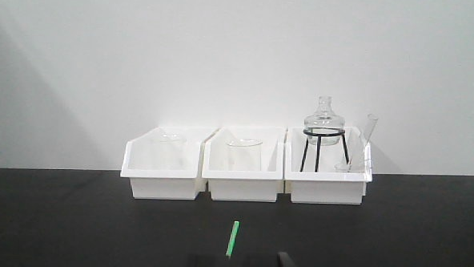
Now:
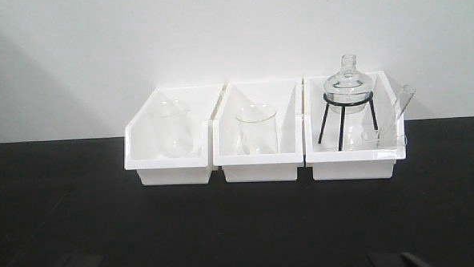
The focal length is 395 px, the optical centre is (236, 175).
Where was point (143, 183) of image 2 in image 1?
[134, 196]
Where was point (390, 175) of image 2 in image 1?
[359, 202]
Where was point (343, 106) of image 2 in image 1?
[319, 136]
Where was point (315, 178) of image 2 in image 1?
[292, 200]
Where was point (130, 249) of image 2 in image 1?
[113, 235]
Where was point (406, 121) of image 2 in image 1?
[377, 175]
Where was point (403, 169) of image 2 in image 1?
[371, 199]
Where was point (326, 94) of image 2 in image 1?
[305, 129]
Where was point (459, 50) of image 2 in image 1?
[420, 114]
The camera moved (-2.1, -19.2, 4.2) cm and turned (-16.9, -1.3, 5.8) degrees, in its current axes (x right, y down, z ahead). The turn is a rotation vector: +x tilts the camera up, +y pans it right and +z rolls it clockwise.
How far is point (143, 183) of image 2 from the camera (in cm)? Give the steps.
Match in image 1: (134, 196)
Lens distortion: small
Without the rotation = (134, 196) rotated by (16.9, 1.3, -5.8) degrees = (138, 88)
Parallax in y = 88 − 183 = -95 px
Pixels from centre = 88 − 175 = -87 px
Depth = (focal length × move down − pixels from centre × move ahead) ÷ parallax = (395 × (-19.2) − (-87) × 4.2) ÷ (-95) = (-7584 − (-365.4)) ÷ (-95) = -7218.6 ÷ (-95) = 76.0 cm
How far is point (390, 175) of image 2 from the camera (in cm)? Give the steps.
Match in image 1: (359, 202)
Lens distortion: small
Without the rotation = (359, 202) rotated by (16.9, 1.3, -5.8) degrees = (369, 70)
Parallax in y = 70 − 175 = -105 px
Pixels from centre = 70 − 175 = -105 px
Depth = (focal length × move down − pixels from centre × move ahead) ÷ parallax = (395 × (-19.2) − (-105) × 4.2) ÷ (-105) = (-7584 − (-441)) ÷ (-105) = -7143 ÷ (-105) = 68.0 cm
